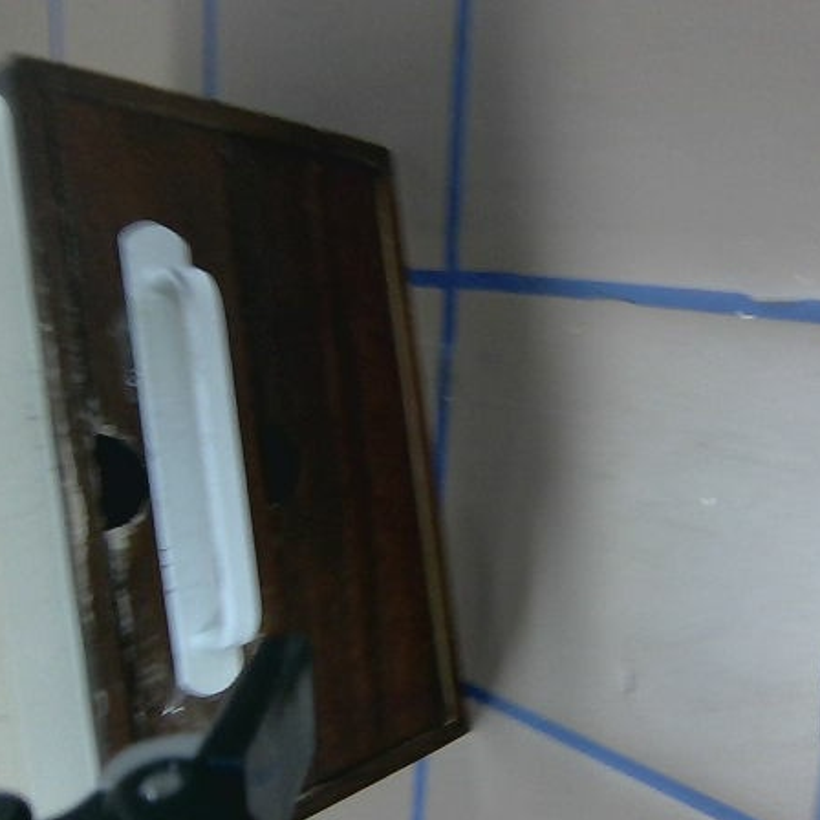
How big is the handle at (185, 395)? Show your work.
Physical span: about 20.3 cm
Edge pixels: (164, 228), (224, 689)
Span in pixels = sqrt((224 - 164)^2 + (689 - 228)^2) = 465 px
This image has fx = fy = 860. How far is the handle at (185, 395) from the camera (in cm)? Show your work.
Depth = focal length * physical span / span in pixels = 860 * 20.3 / 465 = 37.5 cm
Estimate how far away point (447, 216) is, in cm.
47.1
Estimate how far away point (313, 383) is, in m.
0.433
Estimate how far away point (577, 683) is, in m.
0.452
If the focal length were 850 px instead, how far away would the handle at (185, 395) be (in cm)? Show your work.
Depth = focal length * physical span / span in pixels = 850 * 20.3 / 465 = 37.1 cm
